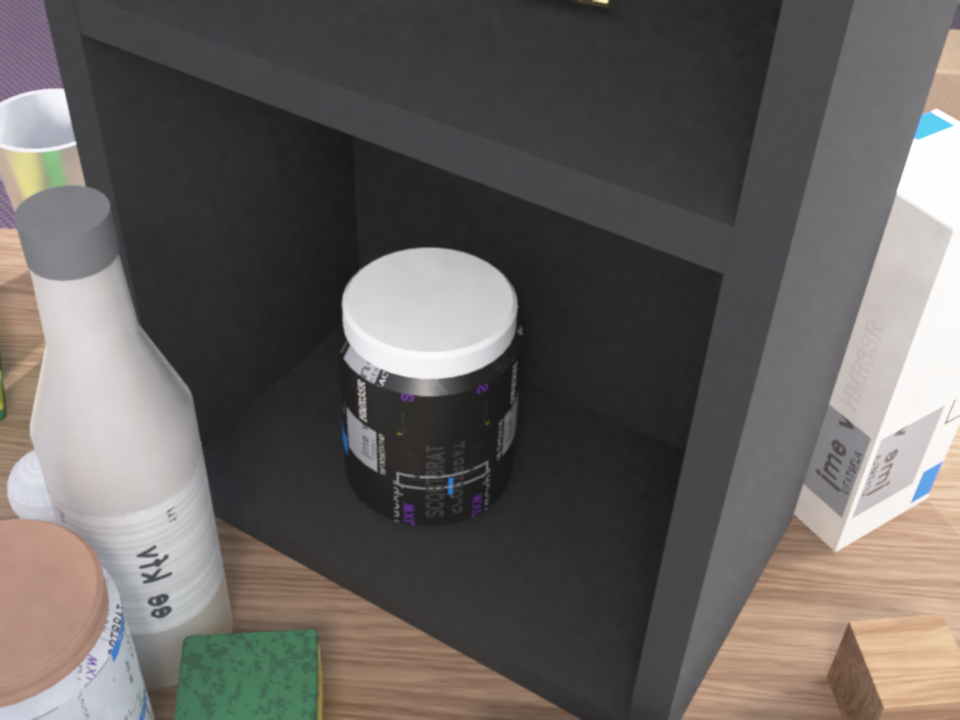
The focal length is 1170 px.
Prompt: Please tell me the depth of the jar at (429, 385) as seen from the camera. I need it in metres.
Response: 0.501 meters

Prompt: What's the additional depth of the spot at (114, 213) compared with the bottle at (120, 434) (metres)?
Response: 0.063 meters

Prompt: Where along the depth axis is the spot at (191, 438), counting from the camera (metres)?
Response: 0.446 meters

Prompt: Judge whether the spot at (911, 705) lies more than 0.8 meters away from the camera.
Response: no

Prompt: Would the spot at (29, 180) be farther from the viewpoint than the spot at (73, 294)?
Response: yes

Prompt: What's the camera depth reading for the spot at (194, 608) (metres)?
Response: 0.492 meters

